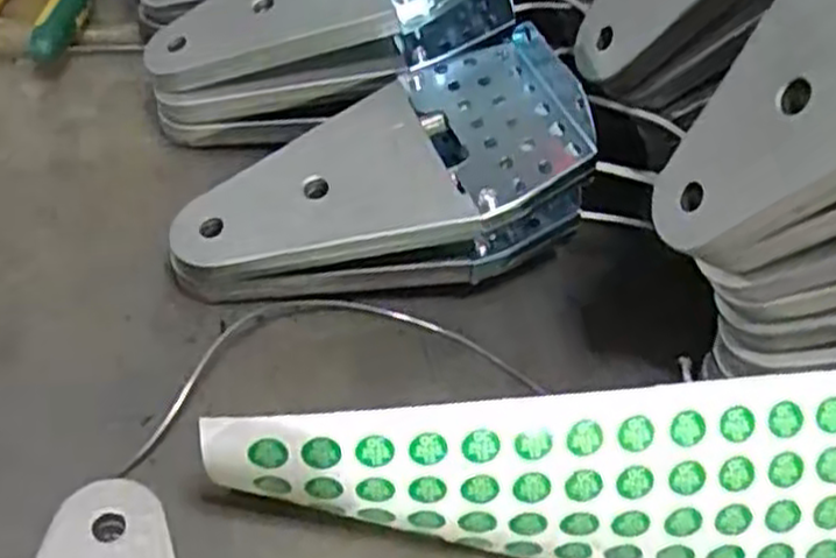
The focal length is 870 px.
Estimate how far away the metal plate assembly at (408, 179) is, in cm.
30.0
